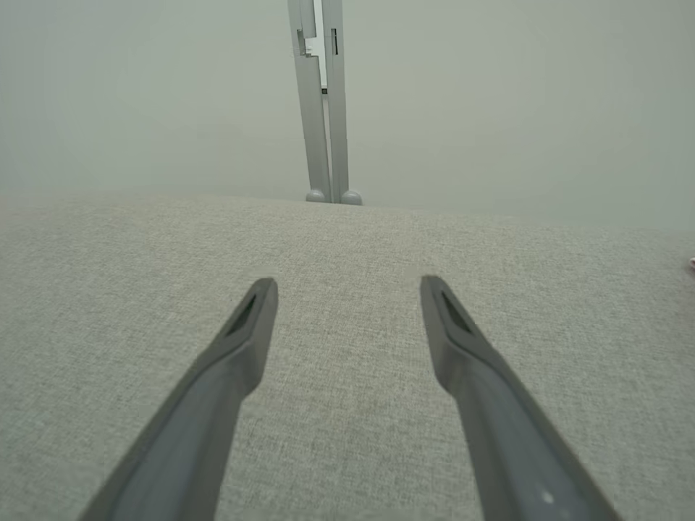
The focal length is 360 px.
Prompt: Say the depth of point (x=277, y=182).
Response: 70.6cm

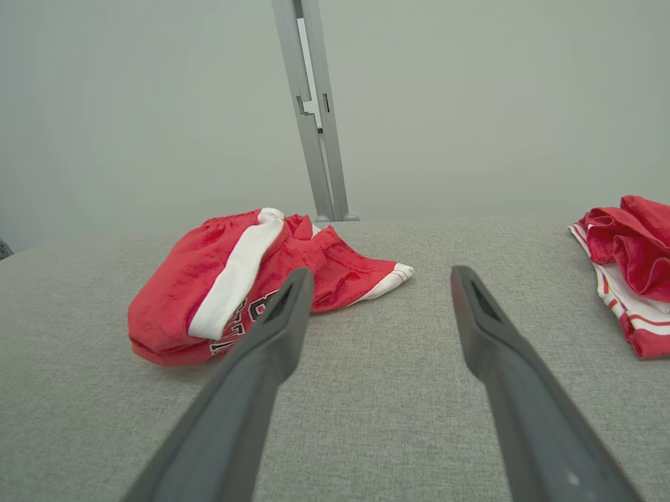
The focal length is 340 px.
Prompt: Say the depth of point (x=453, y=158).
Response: 70.4cm

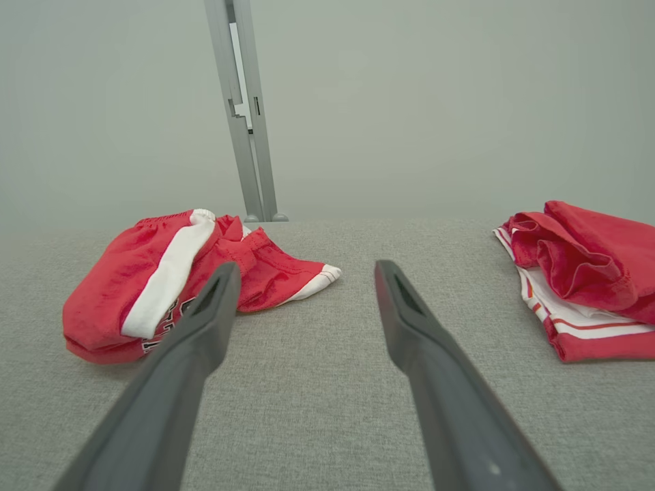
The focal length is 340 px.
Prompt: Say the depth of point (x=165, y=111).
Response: 69.8cm

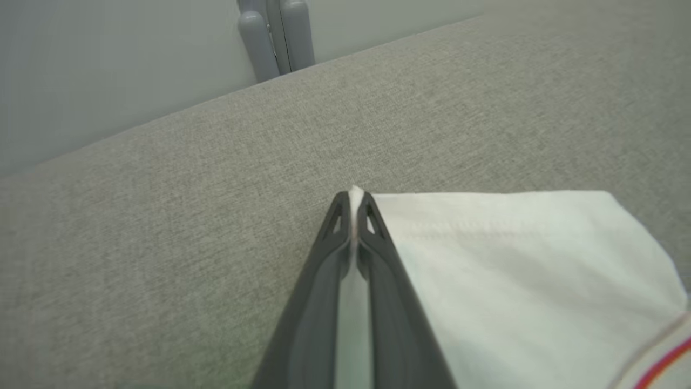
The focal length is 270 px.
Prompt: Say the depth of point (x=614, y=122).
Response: 14.7cm

